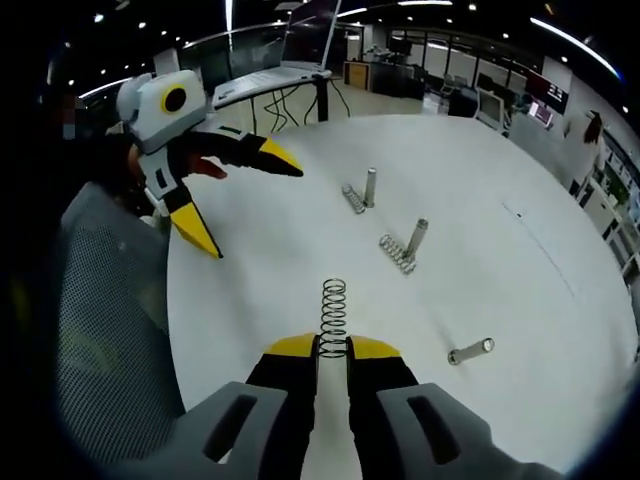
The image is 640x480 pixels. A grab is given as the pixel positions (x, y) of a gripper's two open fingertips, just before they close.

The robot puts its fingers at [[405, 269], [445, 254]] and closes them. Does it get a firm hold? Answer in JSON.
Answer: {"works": false, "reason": "misses"}

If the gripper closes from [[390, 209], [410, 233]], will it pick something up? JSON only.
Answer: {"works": false, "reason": "finger_hits_object"}

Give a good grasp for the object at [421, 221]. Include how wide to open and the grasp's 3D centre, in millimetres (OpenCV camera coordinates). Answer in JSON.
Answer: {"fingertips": [[404, 228], [424, 257]], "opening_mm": 42, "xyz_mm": [92, -2, 215]}

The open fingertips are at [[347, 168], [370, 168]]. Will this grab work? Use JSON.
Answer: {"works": false, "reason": "misses"}

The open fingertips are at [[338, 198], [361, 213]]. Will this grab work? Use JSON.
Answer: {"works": false, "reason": "misses"}

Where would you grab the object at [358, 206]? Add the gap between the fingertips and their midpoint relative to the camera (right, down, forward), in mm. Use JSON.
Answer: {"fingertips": [[356, 189], [381, 187]], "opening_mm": 36, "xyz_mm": [54, -75, 272]}

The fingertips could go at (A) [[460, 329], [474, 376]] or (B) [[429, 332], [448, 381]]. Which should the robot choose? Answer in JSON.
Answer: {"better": "A", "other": "misses"}

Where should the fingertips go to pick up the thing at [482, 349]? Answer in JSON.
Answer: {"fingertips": [[467, 365], [474, 340]]}

